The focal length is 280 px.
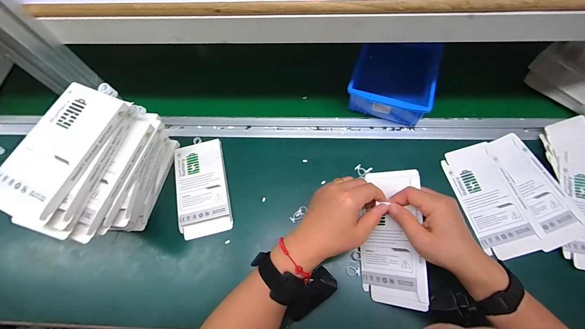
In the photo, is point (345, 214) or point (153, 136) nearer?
point (345, 214)

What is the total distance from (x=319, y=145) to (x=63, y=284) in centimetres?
44.0

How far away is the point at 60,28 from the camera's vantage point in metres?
0.356

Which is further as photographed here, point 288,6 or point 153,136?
point 153,136

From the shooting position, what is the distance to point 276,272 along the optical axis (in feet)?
1.093

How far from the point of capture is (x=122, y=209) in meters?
0.356

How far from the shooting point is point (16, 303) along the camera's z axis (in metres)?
0.429

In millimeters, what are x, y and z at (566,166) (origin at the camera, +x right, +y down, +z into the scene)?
(413, 3, 415)

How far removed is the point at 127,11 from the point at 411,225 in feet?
1.349

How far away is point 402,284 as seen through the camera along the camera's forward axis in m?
0.361

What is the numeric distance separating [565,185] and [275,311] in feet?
1.478

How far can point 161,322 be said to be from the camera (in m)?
0.397

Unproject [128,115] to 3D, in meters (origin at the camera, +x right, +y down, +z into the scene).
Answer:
(-0.192, -0.058, 0.340)

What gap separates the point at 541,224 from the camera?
0.402 m

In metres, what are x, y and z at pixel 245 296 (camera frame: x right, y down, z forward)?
(-0.053, 0.153, 0.334)

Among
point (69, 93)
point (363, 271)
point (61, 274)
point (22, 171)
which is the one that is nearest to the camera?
point (22, 171)

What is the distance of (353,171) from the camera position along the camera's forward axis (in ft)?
1.504

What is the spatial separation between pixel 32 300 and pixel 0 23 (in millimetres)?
372

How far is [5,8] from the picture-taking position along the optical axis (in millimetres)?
305

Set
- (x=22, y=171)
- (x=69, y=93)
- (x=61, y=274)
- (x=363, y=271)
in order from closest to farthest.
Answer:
1. (x=22, y=171)
2. (x=69, y=93)
3. (x=363, y=271)
4. (x=61, y=274)

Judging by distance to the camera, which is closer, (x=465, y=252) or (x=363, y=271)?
(x=465, y=252)

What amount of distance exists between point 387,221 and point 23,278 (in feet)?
1.771

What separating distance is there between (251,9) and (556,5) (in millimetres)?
324
